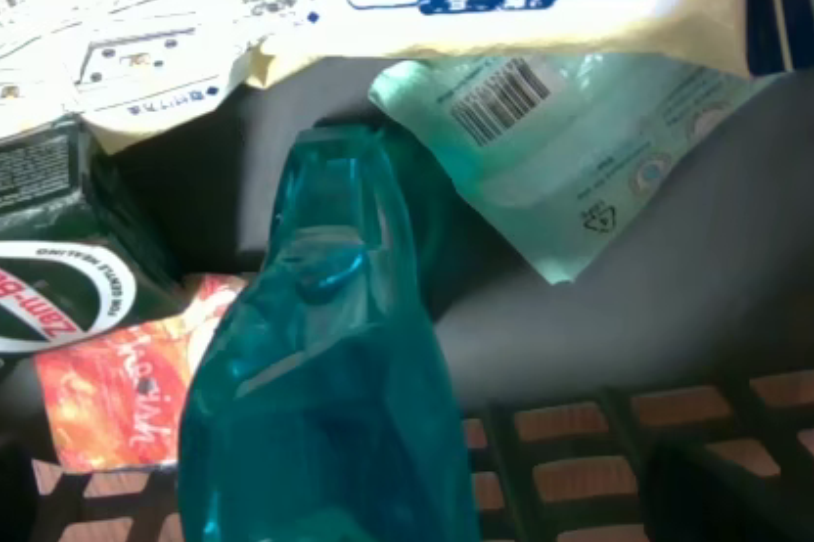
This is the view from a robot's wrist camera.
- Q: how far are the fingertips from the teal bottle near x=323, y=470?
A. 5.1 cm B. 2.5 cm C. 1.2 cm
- B.
